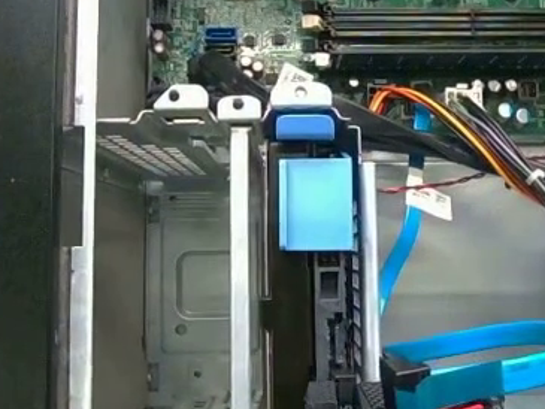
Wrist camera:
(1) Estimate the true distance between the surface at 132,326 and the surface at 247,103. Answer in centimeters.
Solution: 15.9 cm
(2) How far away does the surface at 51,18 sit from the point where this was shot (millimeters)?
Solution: 155 mm
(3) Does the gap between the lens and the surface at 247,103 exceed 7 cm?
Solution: Yes
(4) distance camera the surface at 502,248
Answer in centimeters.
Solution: 32.1 cm
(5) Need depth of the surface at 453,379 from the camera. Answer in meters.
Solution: 0.174 m
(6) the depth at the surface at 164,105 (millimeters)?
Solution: 168 mm
